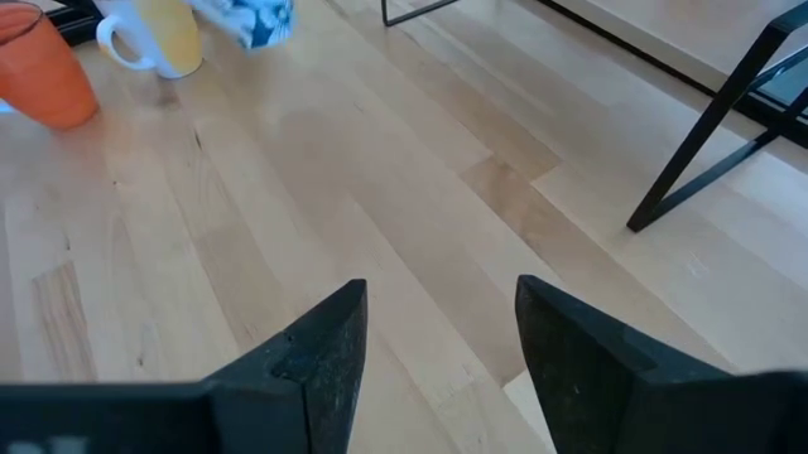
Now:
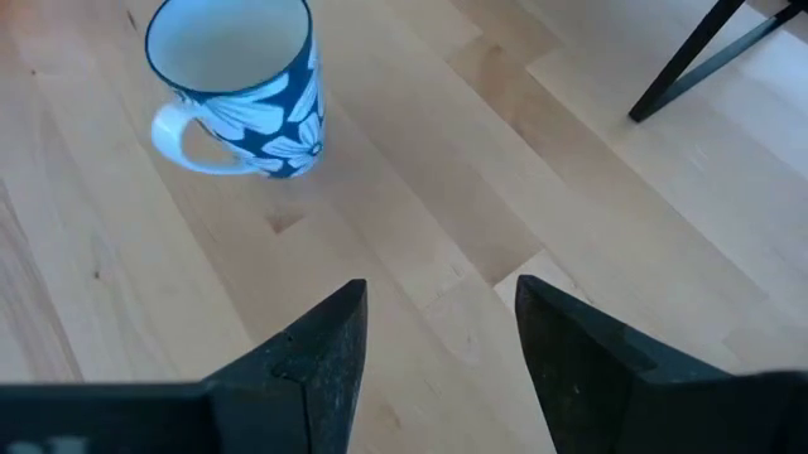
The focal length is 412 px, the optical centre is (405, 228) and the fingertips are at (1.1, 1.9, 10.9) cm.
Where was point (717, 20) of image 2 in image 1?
[697, 141]
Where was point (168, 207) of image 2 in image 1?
[209, 300]
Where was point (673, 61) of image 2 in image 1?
[661, 177]
